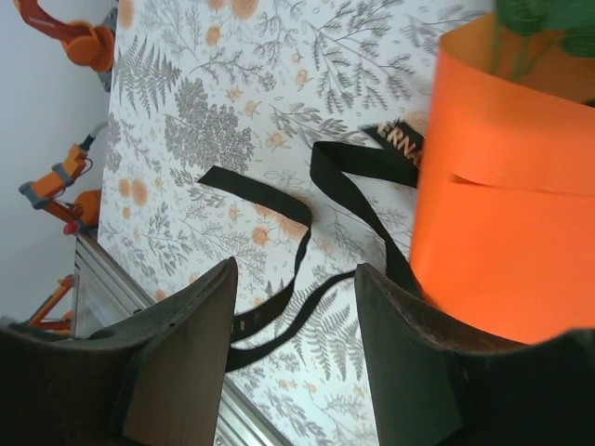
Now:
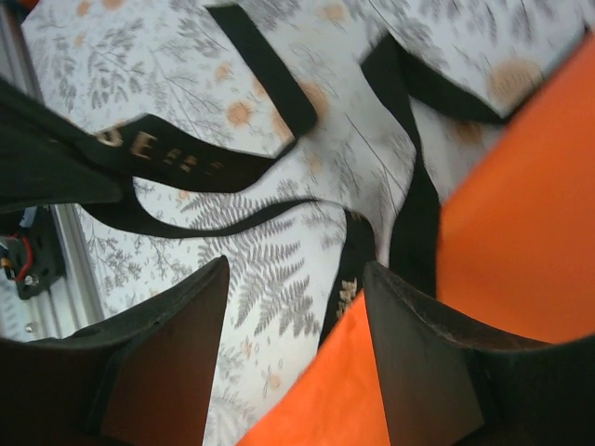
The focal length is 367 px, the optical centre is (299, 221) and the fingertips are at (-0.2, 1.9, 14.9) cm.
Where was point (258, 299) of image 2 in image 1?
[346, 355]
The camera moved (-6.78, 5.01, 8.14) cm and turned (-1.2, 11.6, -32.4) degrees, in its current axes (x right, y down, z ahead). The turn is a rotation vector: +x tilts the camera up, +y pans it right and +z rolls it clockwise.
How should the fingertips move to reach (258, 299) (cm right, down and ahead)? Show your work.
Same point in image 1: (346, 355)
Lens distortion: small
Without the rotation = (346, 355) rotated by (1.2, -11.6, 32.4) degrees = (198, 332)
Parallax in x = 198 − 258 = -60 px
Pixels from centre = 198 − 299 = -101 px
Depth = (focal length × move right − pixels from centre × move ahead) / parallax = (367 × (-6.78) − (-101) × 8.14) / (-60) = (-2488.26 − (-822.14)) / (-60) = -1666.12 / (-60) = 27.8 cm
Right of the camera = (x − centre x) × depth / focal length = (258 − 299) × 27.8 / 367 = -3.1 cm
Down from the camera = (y − centre y) × depth / focal length = (299 − 221) × 27.8 / 367 = 5.9 cm
From the fingertips = (right, down, depth) − fingertips = (-3.1, 5.9, 27.8) − (-0.2, 1.9, 14.9) = (-2.9, 4.0, 12.9) cm
Between the fingers? no
